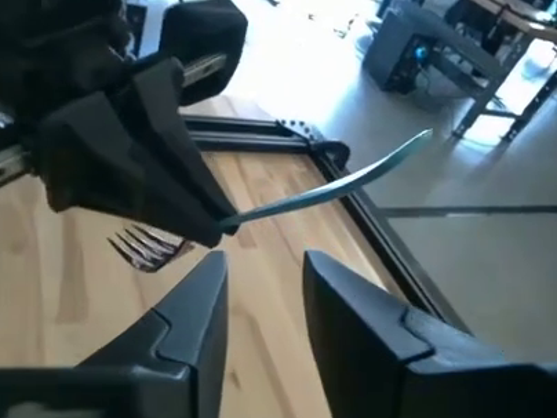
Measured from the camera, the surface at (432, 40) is 345.3 centimeters away.
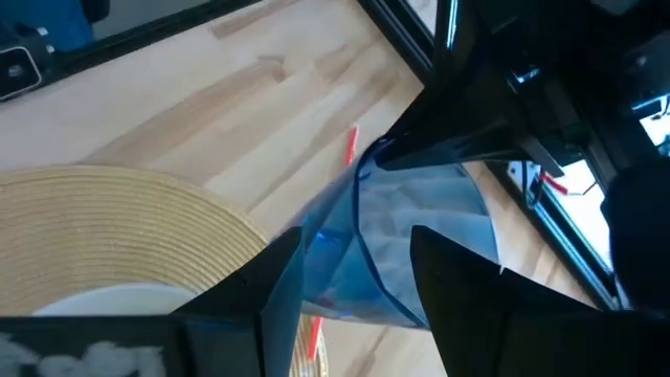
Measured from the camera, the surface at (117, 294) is 20.8 centimeters away.
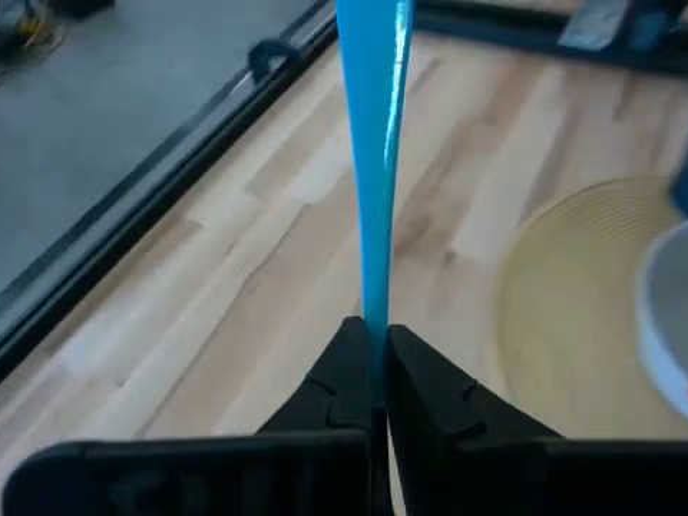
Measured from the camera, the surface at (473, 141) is 48.6 centimeters away.
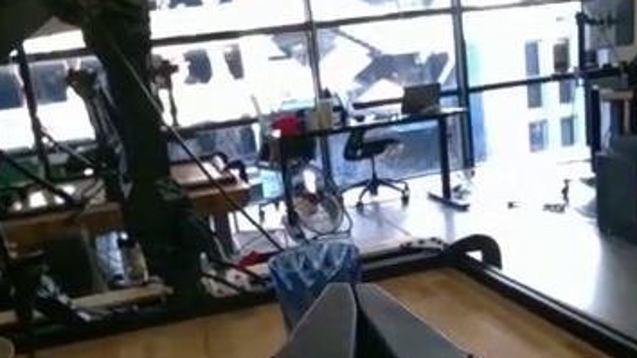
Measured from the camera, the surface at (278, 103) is 473.2 centimeters away.
